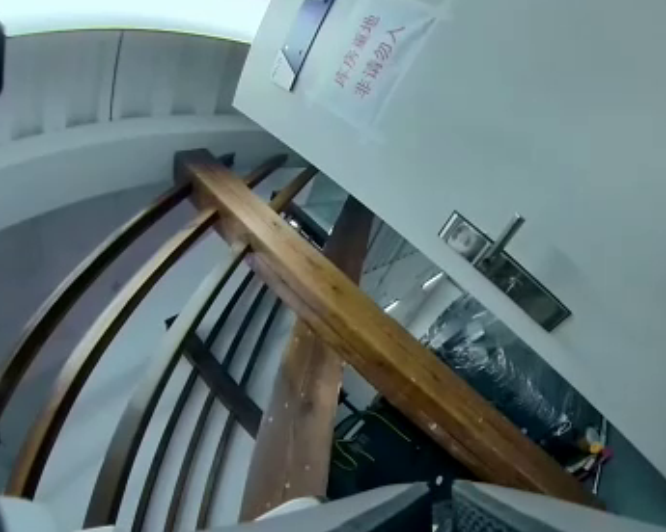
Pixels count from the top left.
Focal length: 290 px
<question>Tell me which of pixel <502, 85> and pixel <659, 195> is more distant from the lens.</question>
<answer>pixel <502, 85></answer>
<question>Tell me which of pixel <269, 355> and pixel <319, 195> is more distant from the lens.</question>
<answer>pixel <319, 195></answer>
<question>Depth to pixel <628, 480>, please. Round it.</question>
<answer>53 centimeters</answer>
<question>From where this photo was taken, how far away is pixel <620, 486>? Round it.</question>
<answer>54 centimeters</answer>
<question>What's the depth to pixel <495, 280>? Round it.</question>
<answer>57 centimeters</answer>
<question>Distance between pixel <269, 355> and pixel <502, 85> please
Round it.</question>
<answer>236 centimeters</answer>
